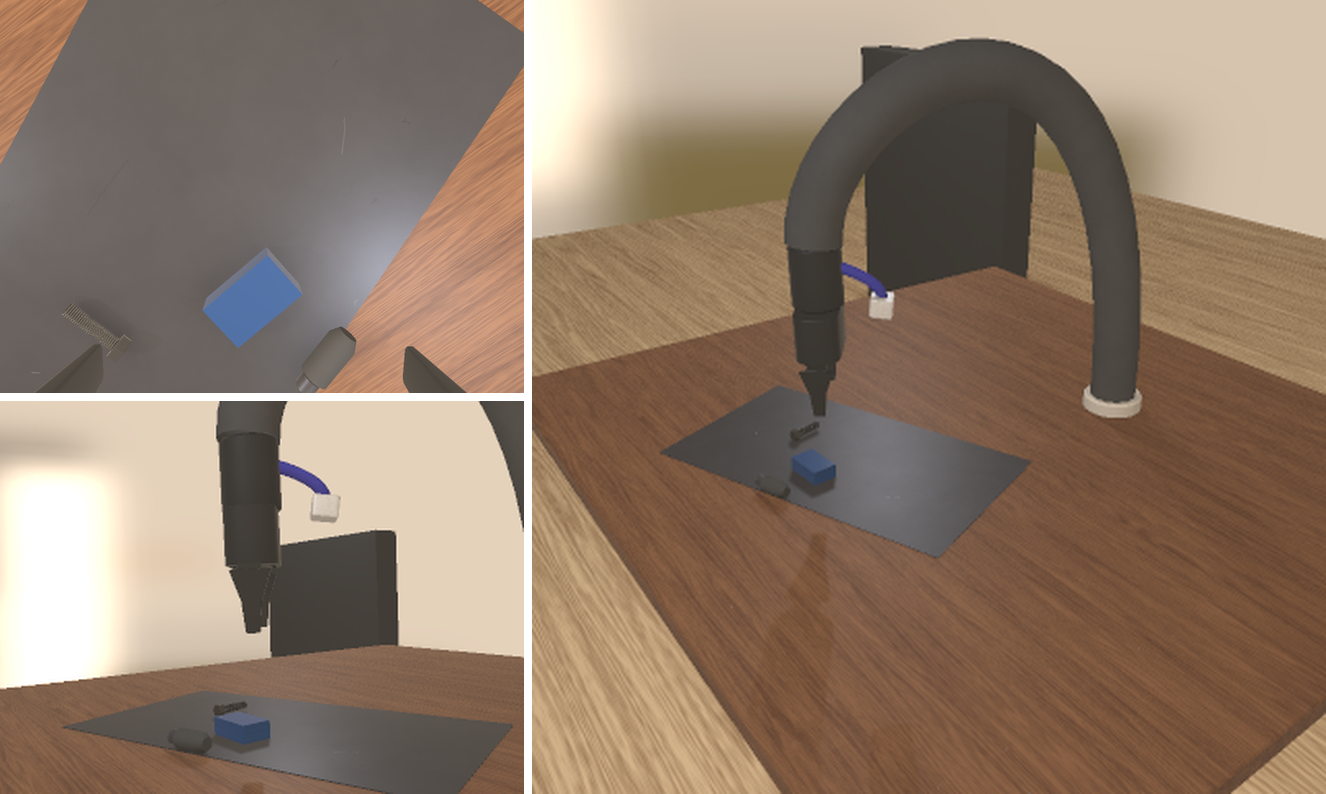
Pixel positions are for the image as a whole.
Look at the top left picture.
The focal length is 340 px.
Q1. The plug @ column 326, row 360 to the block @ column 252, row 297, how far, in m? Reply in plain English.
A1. Straight-line distance, the plug @ column 326, row 360 to the block @ column 252, row 297: 0.065 m.

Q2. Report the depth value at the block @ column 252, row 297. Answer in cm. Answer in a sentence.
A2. Relative to the camera, the block @ column 252, row 297 sits at a depth of 22.0 cm.

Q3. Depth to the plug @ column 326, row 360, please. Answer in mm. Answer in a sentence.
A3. The depth of the plug @ column 326, row 360 is 226 mm.

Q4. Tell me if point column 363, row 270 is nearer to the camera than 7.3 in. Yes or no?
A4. no

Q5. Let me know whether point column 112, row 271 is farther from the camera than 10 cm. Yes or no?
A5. yes

